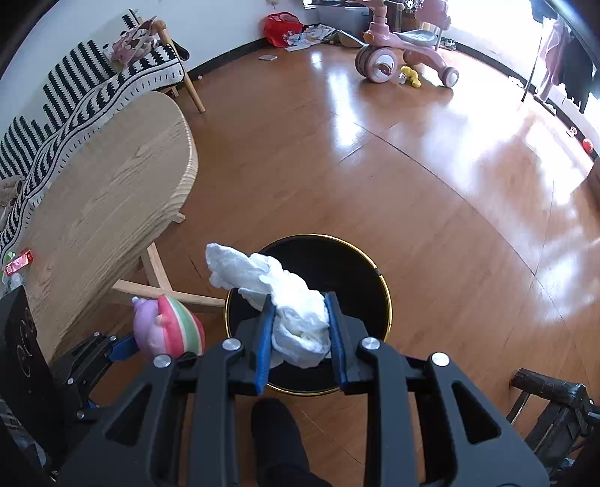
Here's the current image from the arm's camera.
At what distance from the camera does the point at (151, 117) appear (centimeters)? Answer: 28.6 cm
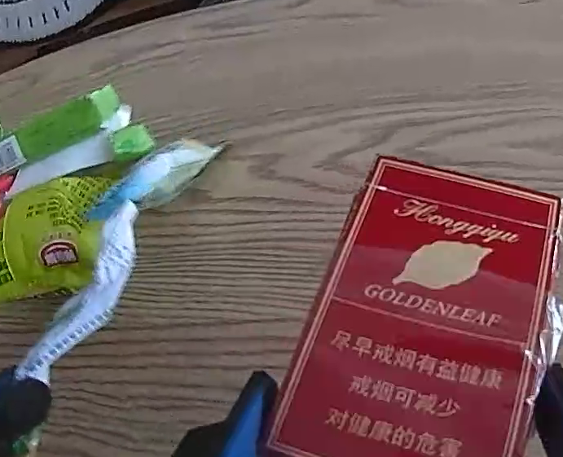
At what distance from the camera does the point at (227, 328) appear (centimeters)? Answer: 20.3 cm
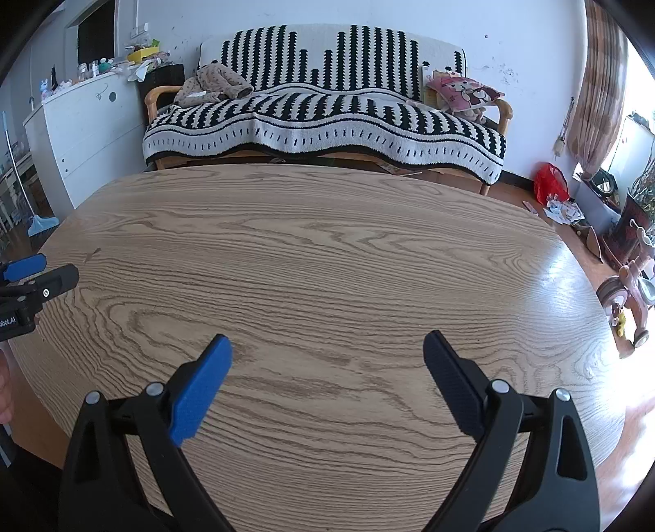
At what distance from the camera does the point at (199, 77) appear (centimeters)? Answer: 96.6 cm
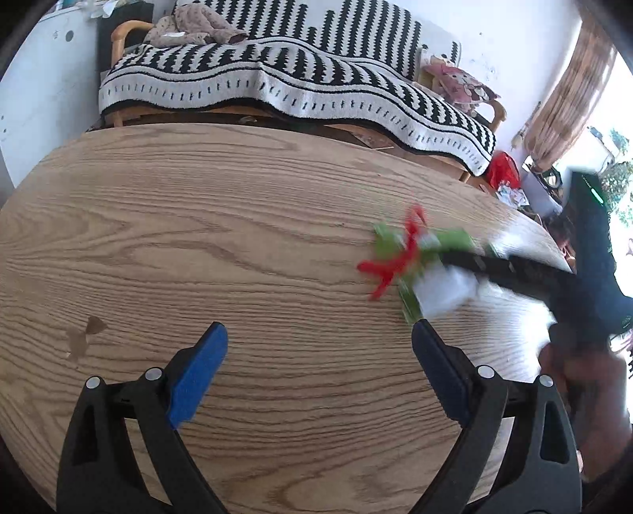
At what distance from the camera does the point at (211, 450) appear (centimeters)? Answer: 9.2 cm
